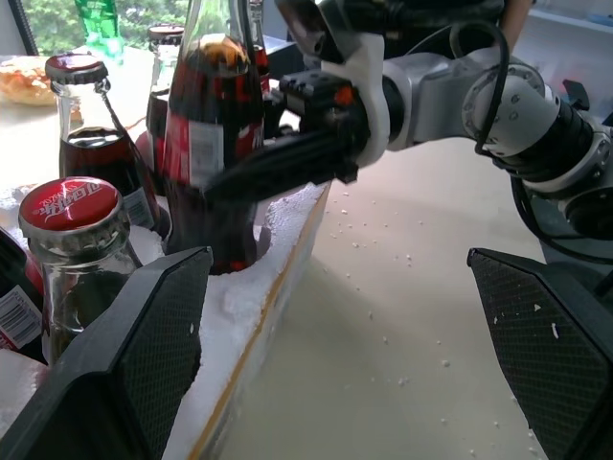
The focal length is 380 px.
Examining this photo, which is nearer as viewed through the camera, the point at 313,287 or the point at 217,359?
the point at 217,359

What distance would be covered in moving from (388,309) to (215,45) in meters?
0.24

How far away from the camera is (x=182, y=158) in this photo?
18.4 centimetres

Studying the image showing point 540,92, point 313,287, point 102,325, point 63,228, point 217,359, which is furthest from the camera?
point 313,287

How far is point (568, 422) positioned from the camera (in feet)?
0.21

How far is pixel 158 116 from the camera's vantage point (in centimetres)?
26.3

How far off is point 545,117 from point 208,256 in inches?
9.61

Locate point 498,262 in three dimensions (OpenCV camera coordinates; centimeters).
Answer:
(4.6, 0.7, 8.8)

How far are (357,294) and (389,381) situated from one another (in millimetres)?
79

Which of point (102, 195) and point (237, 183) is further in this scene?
point (237, 183)

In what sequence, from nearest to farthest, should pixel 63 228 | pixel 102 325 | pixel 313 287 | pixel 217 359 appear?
pixel 102 325 → pixel 63 228 → pixel 217 359 → pixel 313 287

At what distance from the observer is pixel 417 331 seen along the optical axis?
0.30 m

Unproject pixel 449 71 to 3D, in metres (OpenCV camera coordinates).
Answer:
(0.088, -0.096, 0.225)

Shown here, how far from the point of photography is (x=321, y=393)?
25.3 centimetres

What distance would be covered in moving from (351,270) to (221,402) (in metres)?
0.21

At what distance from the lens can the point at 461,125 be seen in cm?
24.3

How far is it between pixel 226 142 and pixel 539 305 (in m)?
0.14

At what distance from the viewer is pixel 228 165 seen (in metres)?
0.18

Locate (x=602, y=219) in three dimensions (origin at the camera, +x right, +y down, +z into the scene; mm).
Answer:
(219, -9, 271)

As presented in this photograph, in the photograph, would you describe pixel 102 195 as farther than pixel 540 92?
No

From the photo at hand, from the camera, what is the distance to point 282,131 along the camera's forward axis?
0.24m

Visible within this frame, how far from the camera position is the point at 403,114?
0.23 meters

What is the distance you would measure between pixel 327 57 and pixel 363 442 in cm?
22.5
